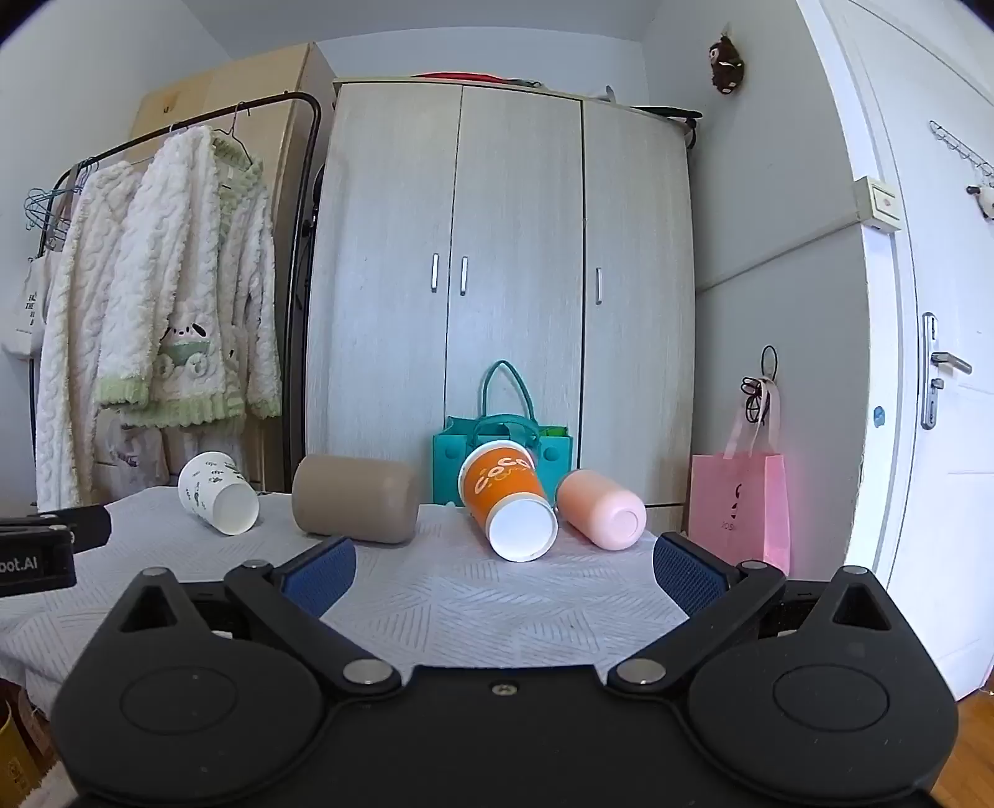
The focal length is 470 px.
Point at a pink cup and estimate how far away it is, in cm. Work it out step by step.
Position in the image: (606, 511)
Edge pixels: (584, 534), (617, 484)
Size in the image = sqrt((617 - 584)**2 + (534 - 484)**2) = 60 px
Real size ~ 5.8 cm
Depth = focal length * real size / size in the image = 470 * 5.8 / 60 = 45.4 cm
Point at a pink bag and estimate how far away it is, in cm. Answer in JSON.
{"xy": [740, 520], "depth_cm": 89.3}
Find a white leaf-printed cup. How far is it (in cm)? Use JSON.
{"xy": [215, 492], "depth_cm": 36.8}
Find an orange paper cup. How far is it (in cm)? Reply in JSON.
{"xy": [502, 492], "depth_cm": 40.8}
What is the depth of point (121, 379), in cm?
59.5
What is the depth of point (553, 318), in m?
1.18
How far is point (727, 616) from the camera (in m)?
0.07
